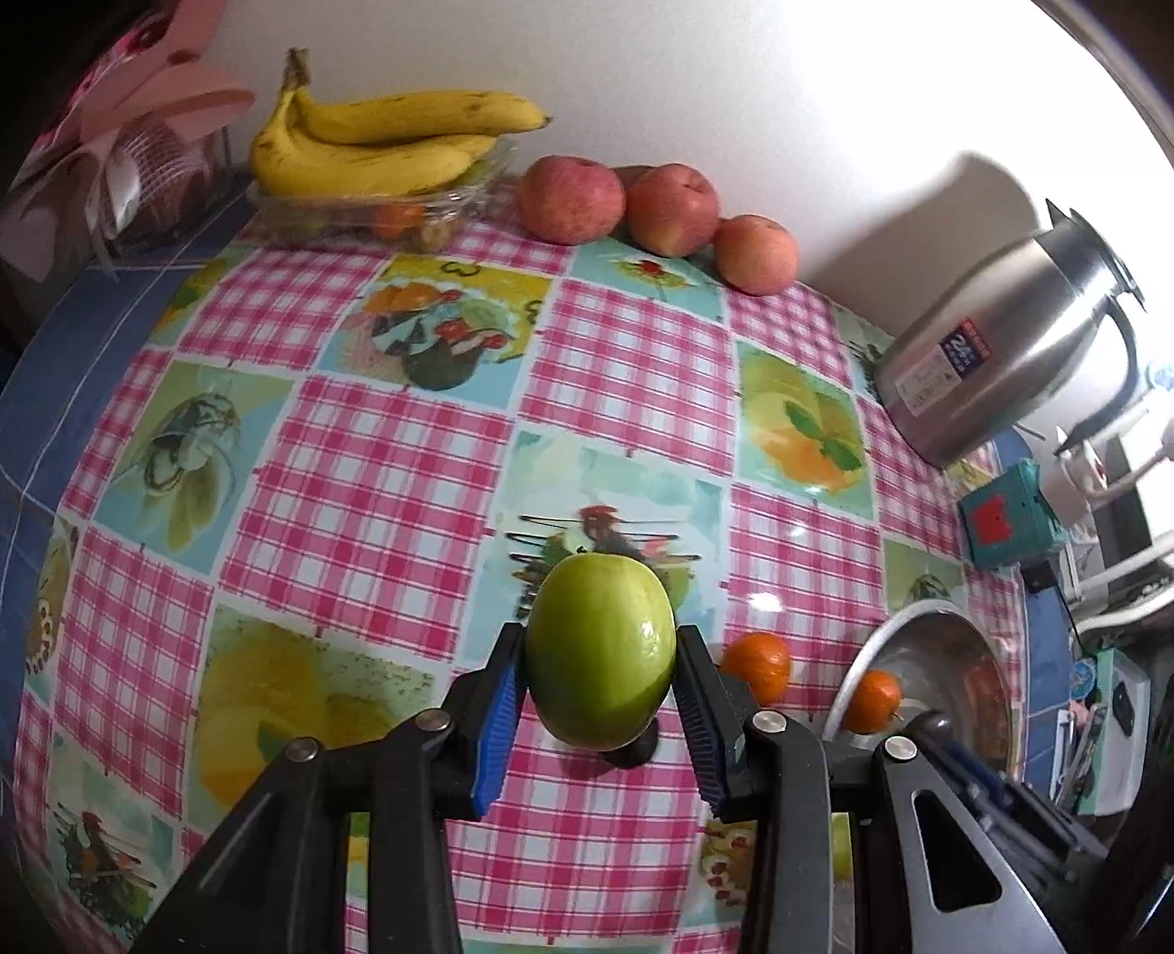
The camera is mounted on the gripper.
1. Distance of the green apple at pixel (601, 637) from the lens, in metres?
0.099
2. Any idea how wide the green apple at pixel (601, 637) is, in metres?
0.036
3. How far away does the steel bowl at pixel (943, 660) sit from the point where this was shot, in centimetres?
23.4
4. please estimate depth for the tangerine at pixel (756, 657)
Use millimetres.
179
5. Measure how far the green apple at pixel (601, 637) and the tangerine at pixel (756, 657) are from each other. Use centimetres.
11.0
